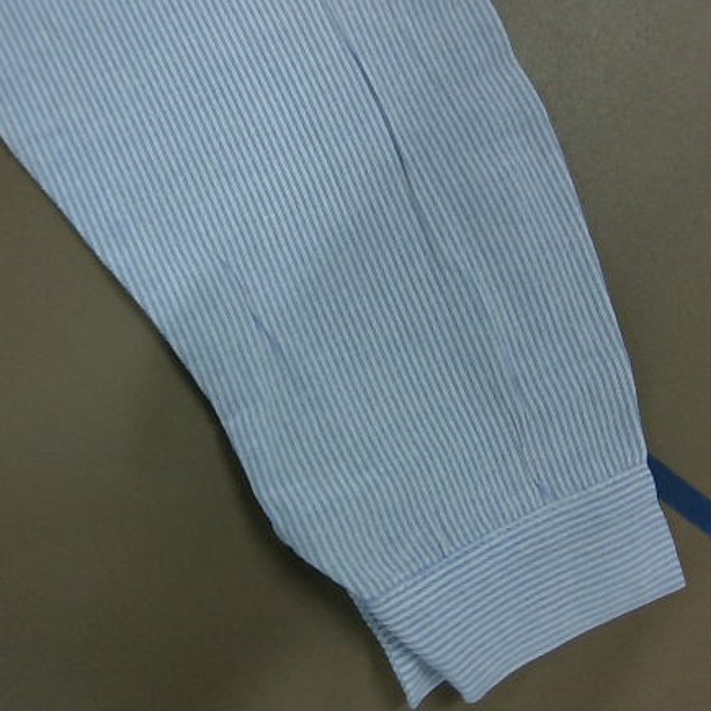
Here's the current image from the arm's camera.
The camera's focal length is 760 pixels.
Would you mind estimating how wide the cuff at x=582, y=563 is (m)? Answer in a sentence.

The real width of the cuff at x=582, y=563 is roughly 0.042 m.

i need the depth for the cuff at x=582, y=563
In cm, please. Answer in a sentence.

The cuff at x=582, y=563 lies at roughly 24.1 cm from the camera.

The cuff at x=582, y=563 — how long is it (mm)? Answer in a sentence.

Taking its longest dimension, the cuff at x=582, y=563 measures about 93 mm.

